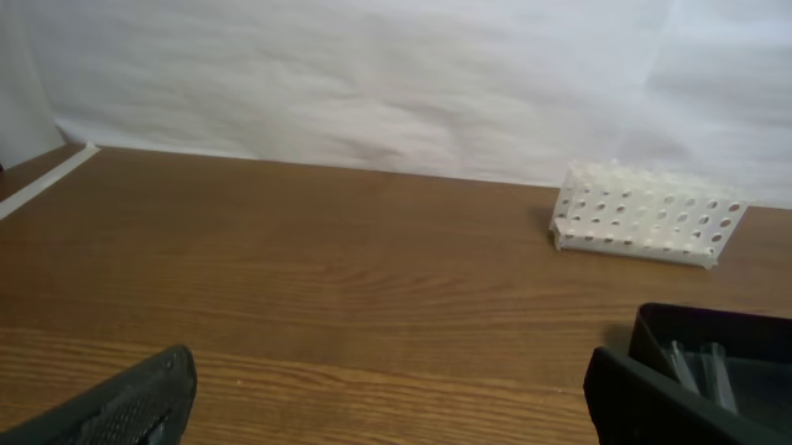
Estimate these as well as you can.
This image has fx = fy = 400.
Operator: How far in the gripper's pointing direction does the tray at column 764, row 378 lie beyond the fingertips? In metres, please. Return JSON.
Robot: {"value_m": 0.18}
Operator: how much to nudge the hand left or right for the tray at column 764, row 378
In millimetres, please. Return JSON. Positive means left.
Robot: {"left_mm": -290}
